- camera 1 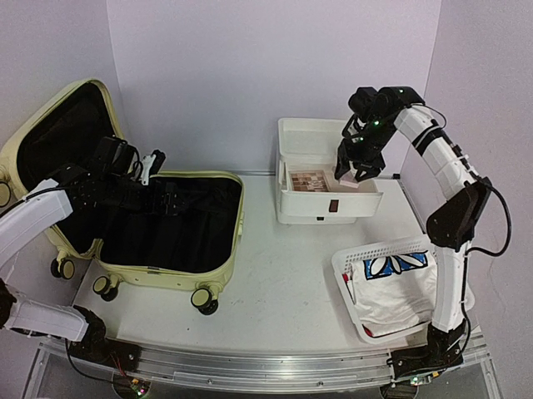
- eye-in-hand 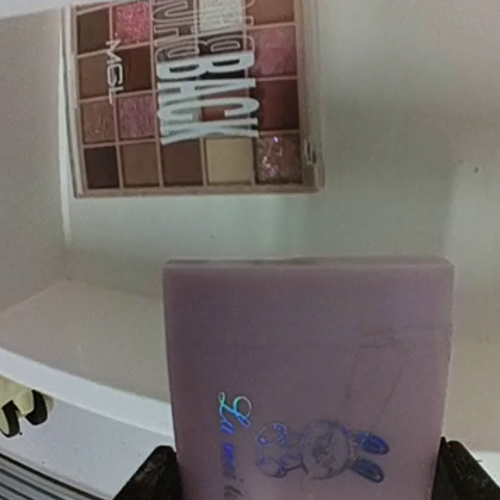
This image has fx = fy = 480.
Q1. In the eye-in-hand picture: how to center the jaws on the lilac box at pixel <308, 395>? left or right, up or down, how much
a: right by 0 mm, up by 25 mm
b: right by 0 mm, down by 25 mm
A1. a

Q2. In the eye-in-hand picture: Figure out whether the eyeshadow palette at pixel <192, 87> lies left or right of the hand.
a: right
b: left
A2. b

